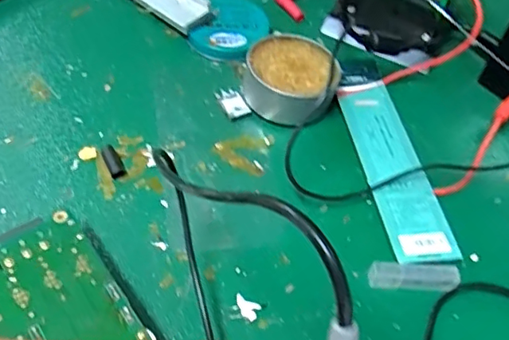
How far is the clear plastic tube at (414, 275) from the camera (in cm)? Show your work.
Edge pixels: (367, 275), (460, 279)
True size ≈ 5.2 cm
Apparent size = sqrt((460 - 367)^2 + (279 - 275)^2) = 93 px
Focal length ≈ 550 px
Distance from the camera = focal length * true size / apparent size = 550 * 5.2 / 93 = 30.8 cm
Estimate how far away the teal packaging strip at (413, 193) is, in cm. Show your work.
Edge pixels: (364, 91), (432, 262)
True size ≈ 12.0 cm
Apparent size = sqrt((432 - 364)^2 + (262 - 91)^2) = 184 px
Distance from the camera = focal length * true size / apparent size = 550 * 12.0 / 184 = 35.9 cm
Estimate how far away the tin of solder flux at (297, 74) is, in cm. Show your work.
Edge pixels: (242, 79), (341, 79)
True size ≈ 6.9 cm
Apparent size = 341 - 242 = 99 px
Distance from the camera = focal length * true size / apparent size = 550 * 6.9 / 99 = 38.3 cm
